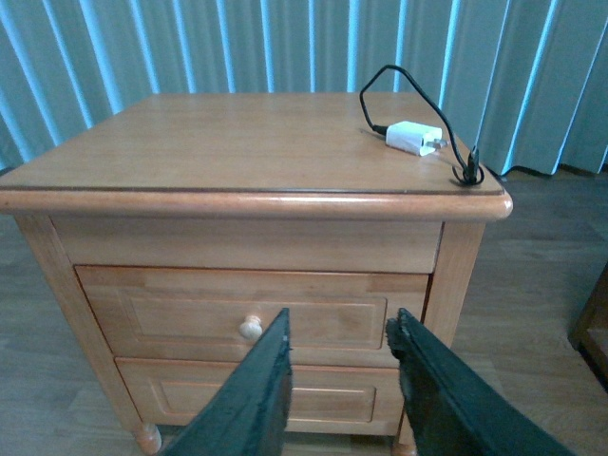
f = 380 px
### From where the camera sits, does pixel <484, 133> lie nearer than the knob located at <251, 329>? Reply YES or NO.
NO

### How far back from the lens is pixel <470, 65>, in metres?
1.279m

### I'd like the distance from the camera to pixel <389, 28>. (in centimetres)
124.9cm

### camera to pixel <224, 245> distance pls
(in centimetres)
36.6cm

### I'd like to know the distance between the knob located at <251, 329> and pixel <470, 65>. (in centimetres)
126.7cm

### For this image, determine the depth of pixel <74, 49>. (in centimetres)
124.6cm

